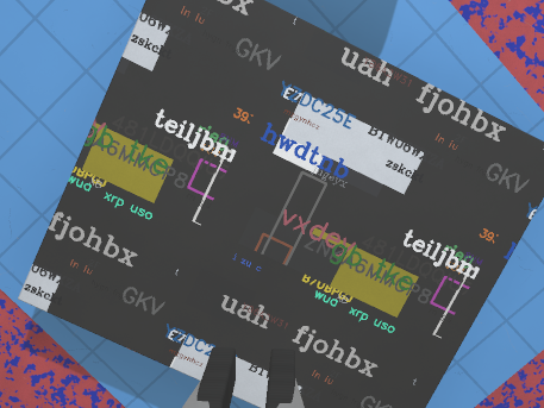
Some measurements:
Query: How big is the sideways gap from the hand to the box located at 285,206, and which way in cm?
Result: 0.5 right
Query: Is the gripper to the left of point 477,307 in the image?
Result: Yes.
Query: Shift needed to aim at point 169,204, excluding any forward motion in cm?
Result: 5.5 left, 1.6 up
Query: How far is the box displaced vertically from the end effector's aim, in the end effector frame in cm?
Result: 1.5 up
